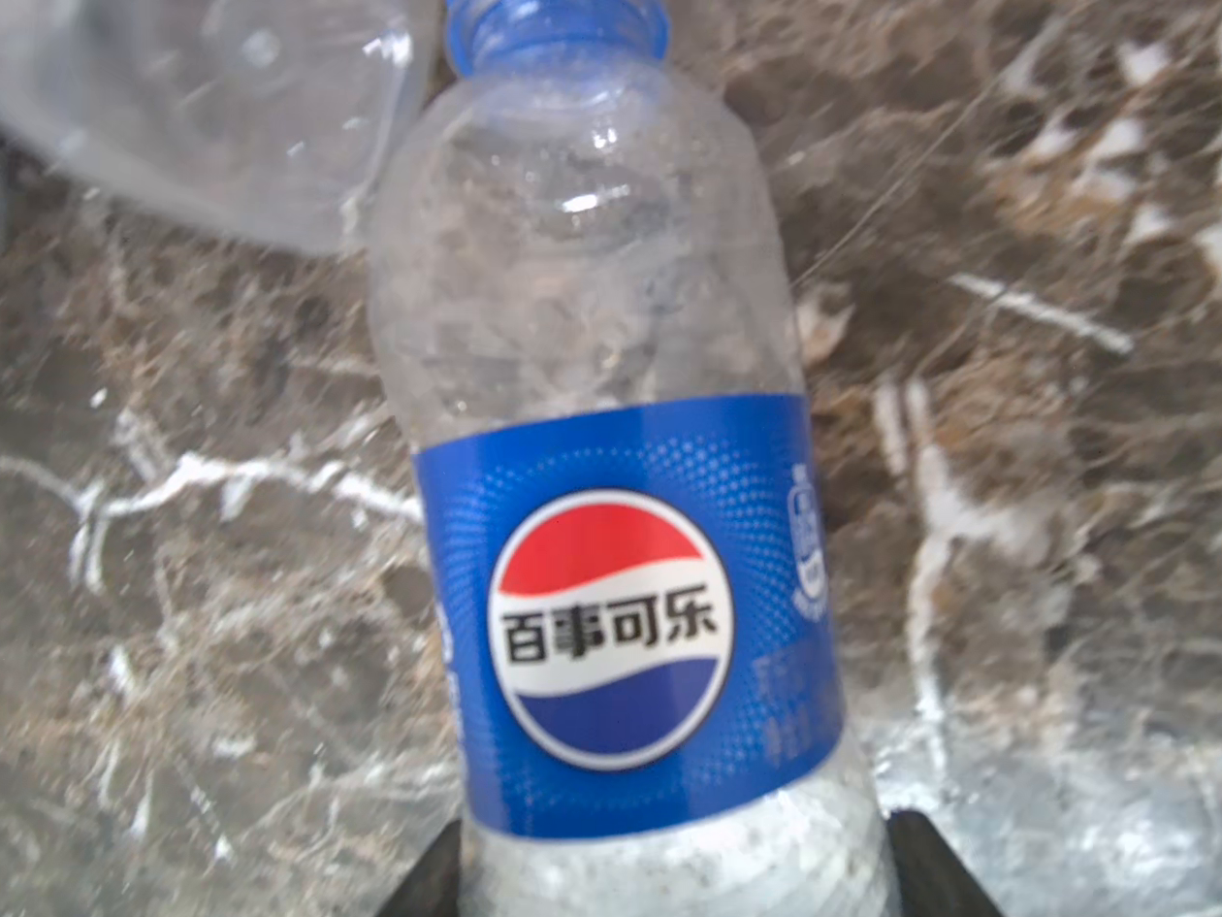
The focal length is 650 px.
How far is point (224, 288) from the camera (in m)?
0.17
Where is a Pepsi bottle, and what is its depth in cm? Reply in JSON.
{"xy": [680, 879], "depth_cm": 6.7}
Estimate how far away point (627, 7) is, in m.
0.09
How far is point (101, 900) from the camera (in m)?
0.21
